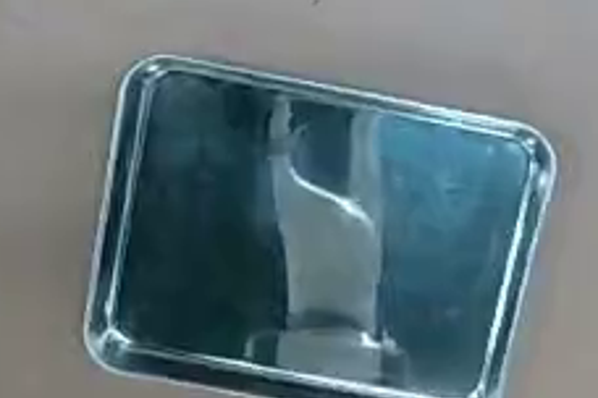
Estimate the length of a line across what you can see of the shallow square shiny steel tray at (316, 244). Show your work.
Real span: about 26.6 cm
Opposite edges: (102, 206), (522, 284)
Span in pixels = sqrt((522 - 102)^2 + (284 - 206)^2) = 427 px
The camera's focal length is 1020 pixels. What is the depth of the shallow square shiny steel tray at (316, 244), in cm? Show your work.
Depth = focal length * real span / span in pixels = 1020 * 26.6 / 427 = 63.5 cm
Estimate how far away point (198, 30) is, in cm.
61.2
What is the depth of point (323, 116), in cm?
61.9
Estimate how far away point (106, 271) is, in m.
0.64
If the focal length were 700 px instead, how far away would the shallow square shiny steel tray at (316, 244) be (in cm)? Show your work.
Depth = focal length * real span / span in pixels = 700 * 26.6 / 427 = 43.6 cm
